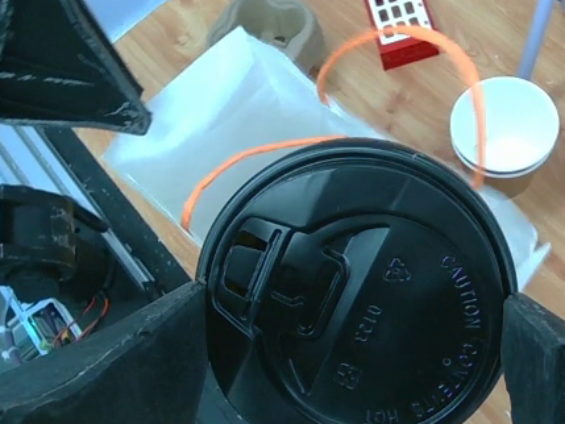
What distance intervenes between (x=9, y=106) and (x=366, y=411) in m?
0.212

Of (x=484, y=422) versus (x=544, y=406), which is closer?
(x=544, y=406)

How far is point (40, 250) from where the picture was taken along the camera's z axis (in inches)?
19.61

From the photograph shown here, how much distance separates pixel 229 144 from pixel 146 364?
0.245 meters

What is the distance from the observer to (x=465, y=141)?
1.475ft

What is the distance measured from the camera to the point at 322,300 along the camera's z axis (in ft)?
0.467

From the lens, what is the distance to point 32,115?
0.278 metres

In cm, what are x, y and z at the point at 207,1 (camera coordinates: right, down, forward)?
(-8.8, -25.8, 72.6)

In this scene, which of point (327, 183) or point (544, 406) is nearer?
point (544, 406)

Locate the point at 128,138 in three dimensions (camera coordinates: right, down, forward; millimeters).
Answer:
(-86, -42, 345)

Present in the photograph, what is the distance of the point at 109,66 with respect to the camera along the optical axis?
0.284 metres

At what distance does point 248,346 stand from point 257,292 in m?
0.014

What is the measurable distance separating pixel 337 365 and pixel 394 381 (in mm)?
15

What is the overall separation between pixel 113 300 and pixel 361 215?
0.512 m

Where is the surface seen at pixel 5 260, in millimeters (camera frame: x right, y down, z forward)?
(-213, 38, 483)

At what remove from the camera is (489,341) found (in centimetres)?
13.5

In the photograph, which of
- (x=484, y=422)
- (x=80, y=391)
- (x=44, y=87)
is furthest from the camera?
(x=484, y=422)

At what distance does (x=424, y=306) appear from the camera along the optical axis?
138mm

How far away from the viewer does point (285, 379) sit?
144mm

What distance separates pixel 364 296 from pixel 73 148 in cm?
63.1

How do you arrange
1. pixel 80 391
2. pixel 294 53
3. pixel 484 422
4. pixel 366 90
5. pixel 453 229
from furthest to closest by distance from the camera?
pixel 366 90 → pixel 294 53 → pixel 484 422 → pixel 453 229 → pixel 80 391

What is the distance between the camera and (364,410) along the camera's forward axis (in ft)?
0.462

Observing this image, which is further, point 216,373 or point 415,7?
point 415,7
